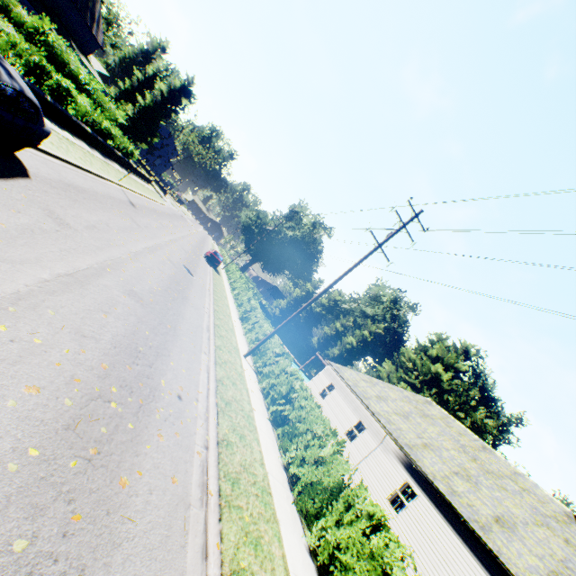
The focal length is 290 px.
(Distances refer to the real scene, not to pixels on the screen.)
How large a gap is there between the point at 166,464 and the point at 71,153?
1454 centimetres

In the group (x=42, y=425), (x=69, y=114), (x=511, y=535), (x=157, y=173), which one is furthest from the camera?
(x=157, y=173)

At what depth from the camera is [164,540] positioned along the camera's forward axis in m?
3.62

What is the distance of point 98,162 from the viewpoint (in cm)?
1719

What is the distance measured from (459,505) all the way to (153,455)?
48.7ft

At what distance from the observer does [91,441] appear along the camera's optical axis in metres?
3.69

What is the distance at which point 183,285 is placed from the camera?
560 inches

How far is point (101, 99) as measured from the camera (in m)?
21.4

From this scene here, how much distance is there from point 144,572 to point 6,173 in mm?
8474

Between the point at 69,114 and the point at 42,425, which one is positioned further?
the point at 69,114

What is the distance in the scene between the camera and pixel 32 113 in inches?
274

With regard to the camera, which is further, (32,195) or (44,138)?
(44,138)

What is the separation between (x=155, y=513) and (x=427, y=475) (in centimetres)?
1522

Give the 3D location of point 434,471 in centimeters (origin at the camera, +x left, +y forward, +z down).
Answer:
(-756, 1489, 947)

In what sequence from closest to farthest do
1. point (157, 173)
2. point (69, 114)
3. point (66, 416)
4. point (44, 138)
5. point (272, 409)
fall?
point (66, 416) → point (44, 138) → point (272, 409) → point (69, 114) → point (157, 173)

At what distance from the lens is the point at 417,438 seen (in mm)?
17469

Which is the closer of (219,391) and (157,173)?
(219,391)

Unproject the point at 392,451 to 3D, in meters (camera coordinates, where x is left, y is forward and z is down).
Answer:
(-6.09, 16.73, 9.49)

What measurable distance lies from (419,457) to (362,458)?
335 cm

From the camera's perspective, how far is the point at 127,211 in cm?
1518

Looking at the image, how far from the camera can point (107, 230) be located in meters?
10.1

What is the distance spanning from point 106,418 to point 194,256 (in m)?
23.8

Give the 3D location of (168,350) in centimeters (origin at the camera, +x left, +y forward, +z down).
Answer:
(314, 759, 165)
